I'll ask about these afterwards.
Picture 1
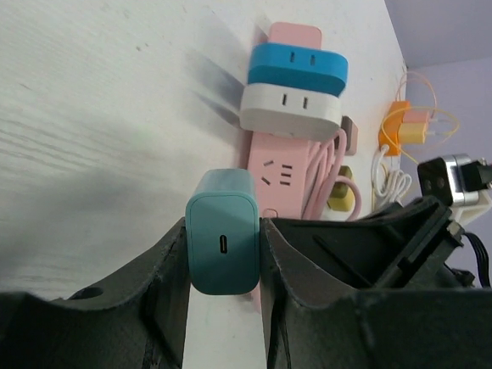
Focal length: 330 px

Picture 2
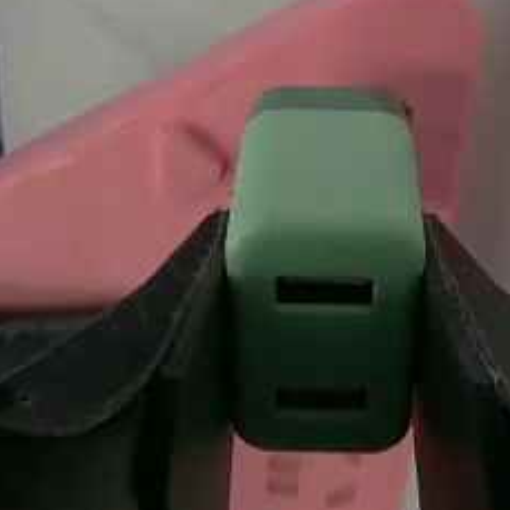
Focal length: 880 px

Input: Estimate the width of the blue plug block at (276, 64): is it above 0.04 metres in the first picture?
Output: no
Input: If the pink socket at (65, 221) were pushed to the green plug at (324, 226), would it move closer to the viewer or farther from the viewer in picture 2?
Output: closer
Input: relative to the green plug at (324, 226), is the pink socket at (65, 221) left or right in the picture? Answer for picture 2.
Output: left
